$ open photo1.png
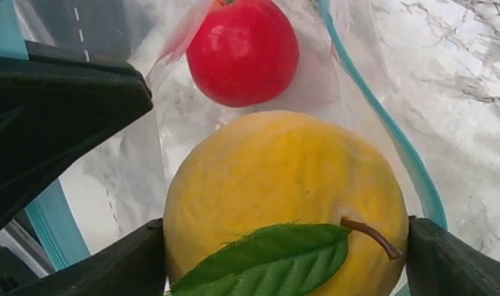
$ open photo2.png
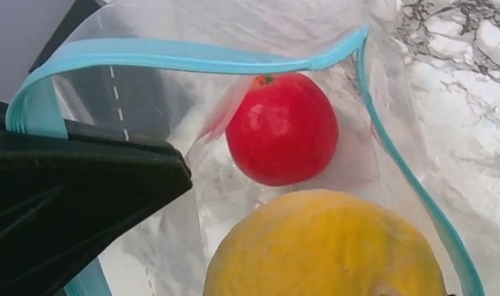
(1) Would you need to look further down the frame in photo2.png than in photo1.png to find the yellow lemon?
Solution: yes
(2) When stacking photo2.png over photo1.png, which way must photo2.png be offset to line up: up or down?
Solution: up
